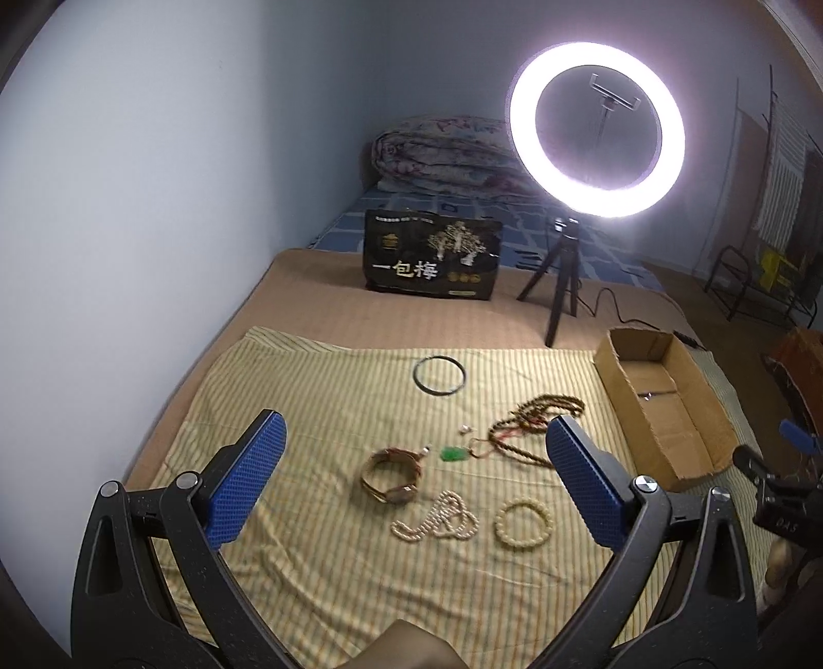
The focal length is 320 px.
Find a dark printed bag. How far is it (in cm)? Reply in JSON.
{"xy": [412, 251], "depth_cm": 53.3}
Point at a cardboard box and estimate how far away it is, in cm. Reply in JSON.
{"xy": [658, 361], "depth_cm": 43.4}
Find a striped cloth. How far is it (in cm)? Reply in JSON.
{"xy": [318, 561], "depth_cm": 22.5}
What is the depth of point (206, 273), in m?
0.42
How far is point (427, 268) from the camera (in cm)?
54.4
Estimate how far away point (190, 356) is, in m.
0.40
